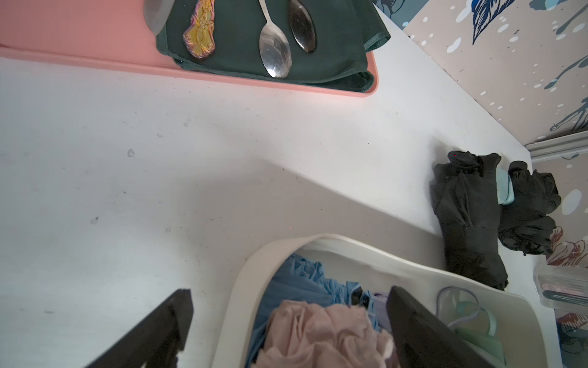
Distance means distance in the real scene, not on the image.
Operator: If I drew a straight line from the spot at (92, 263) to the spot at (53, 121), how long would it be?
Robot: 91 millimeters
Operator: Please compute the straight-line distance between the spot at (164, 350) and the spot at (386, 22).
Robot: 462 millimeters
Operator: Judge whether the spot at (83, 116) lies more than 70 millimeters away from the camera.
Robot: yes
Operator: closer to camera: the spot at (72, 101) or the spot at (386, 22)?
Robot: the spot at (72, 101)
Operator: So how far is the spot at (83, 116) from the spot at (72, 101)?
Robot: 11 millimeters
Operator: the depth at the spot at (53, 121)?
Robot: 135 millimeters
